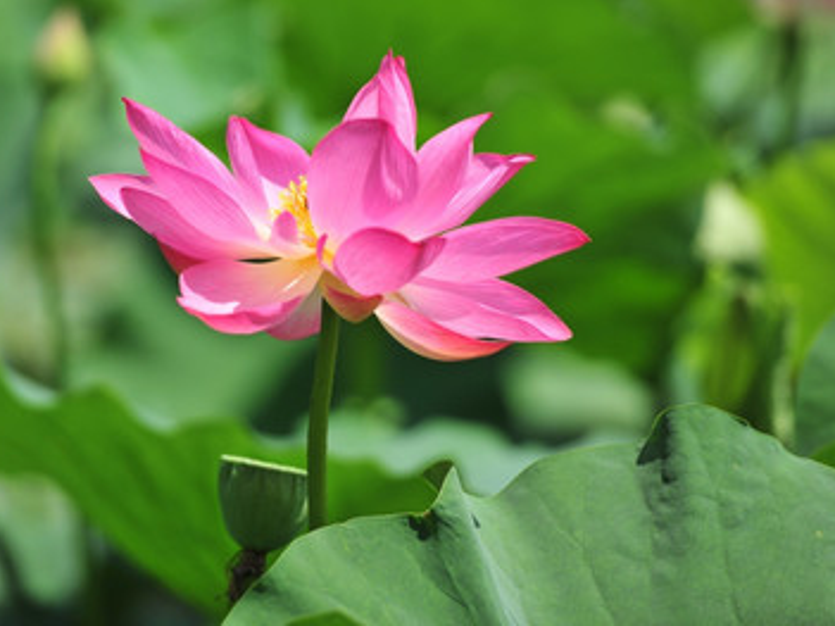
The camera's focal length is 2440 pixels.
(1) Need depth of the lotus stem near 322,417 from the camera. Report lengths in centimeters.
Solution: I'd estimate 95.1 centimeters.
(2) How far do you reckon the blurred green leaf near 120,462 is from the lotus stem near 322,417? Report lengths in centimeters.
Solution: Approximately 28.2 centimeters.
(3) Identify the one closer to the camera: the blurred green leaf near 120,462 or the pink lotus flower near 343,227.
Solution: Closer: the pink lotus flower
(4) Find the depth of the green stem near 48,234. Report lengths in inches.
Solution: The green stem near 48,234 sits about 57.2 inches away.
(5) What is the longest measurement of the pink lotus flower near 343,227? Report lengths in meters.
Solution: About 0.192 meters, I think.
